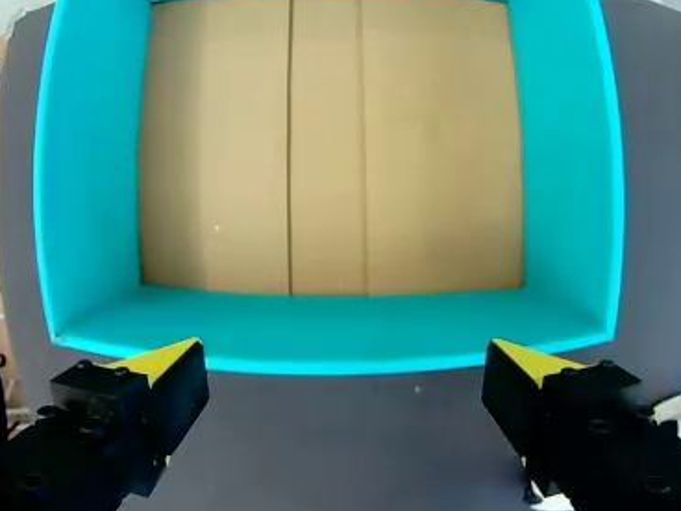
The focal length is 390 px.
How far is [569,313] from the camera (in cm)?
24.7

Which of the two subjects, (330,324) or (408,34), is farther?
(408,34)

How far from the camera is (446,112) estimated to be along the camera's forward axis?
317 mm

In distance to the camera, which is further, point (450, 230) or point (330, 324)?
point (450, 230)

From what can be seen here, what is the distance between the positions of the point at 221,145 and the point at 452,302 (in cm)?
23.8

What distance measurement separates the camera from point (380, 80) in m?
0.312

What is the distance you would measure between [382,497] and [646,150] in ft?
1.585

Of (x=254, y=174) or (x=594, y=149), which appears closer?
(x=594, y=149)

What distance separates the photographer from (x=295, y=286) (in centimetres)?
33.9

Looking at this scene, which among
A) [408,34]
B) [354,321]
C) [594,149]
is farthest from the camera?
[408,34]

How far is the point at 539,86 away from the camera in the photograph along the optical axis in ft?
0.894

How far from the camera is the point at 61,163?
216 mm

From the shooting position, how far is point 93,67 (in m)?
0.234

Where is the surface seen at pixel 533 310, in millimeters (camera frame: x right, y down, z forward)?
(144, 45, 268)

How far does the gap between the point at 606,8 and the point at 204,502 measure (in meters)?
0.744

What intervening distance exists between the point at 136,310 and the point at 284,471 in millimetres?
236

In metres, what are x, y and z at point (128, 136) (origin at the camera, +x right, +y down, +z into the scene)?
(-0.192, -0.101, 0.303)

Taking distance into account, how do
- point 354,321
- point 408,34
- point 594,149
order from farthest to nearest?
1. point 408,34
2. point 354,321
3. point 594,149

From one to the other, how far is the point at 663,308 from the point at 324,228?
41.2 centimetres

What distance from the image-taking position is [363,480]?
1.242 feet

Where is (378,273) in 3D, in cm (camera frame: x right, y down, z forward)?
(3.2, 1.5, 33.7)

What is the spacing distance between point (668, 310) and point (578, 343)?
0.963 ft

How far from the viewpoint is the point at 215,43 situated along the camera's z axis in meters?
0.306
